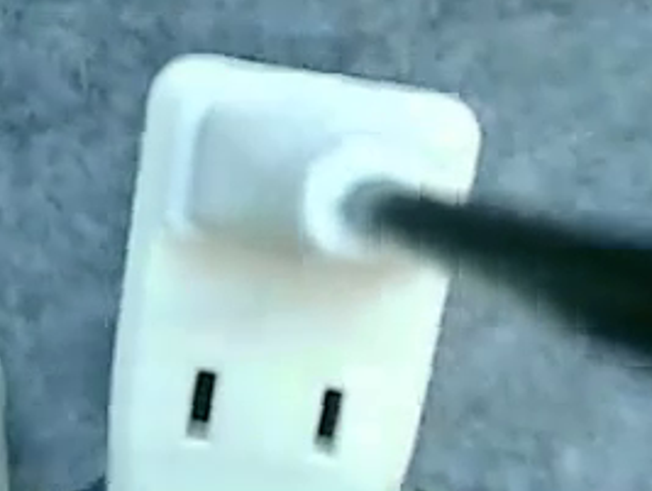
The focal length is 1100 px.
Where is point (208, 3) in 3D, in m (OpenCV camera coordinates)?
(-0.012, -0.024, 0.112)

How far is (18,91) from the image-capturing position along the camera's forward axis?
113mm

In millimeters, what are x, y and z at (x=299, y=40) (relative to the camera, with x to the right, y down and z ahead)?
(-3, -20, 114)

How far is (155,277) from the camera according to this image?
0.315 ft

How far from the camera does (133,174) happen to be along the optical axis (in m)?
0.12

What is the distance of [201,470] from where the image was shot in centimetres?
10.2

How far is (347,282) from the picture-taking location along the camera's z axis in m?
0.10

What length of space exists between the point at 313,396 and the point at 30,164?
41 mm

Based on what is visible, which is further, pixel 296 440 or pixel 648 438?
pixel 648 438

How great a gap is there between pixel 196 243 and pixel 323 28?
0.097 feet

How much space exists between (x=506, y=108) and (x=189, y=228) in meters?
0.04

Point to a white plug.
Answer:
[294,181]

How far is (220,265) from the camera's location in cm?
9.6

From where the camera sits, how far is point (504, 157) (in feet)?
0.39

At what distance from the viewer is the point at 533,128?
0.386 ft

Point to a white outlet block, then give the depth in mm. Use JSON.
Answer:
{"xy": [274, 416], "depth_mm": 100}

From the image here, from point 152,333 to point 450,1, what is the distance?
0.04 m

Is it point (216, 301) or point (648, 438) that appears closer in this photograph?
point (216, 301)
